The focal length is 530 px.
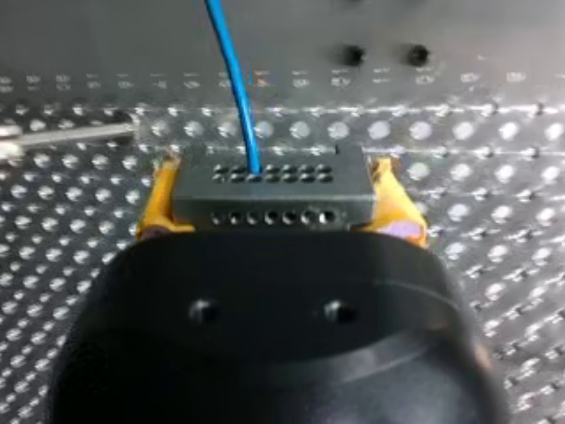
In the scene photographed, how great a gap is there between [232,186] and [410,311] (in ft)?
0.182

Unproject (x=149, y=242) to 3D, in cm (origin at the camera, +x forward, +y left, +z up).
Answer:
(8.6, 2.2, -0.5)

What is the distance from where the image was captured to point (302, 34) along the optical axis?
26.7cm

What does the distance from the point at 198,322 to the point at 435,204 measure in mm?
220

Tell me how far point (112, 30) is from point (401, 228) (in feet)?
0.771

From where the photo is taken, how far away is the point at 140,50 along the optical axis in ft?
0.945

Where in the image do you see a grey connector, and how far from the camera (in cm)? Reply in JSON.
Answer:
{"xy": [271, 177], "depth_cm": 12.0}

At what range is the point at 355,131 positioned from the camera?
10.73 inches

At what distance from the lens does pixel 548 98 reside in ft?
0.820

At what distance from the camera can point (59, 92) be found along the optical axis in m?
0.305

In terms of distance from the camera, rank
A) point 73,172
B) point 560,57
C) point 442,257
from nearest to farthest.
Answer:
point 560,57, point 442,257, point 73,172

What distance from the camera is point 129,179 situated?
307 millimetres

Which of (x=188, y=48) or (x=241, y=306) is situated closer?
(x=241, y=306)

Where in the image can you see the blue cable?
(233, 80)

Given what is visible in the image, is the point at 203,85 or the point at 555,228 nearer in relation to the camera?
the point at 555,228

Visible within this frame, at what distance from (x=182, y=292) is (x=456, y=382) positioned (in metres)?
0.038

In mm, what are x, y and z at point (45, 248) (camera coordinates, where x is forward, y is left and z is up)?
(332, 152, -23)

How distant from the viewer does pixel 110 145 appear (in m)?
0.305

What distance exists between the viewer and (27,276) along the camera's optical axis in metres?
0.341
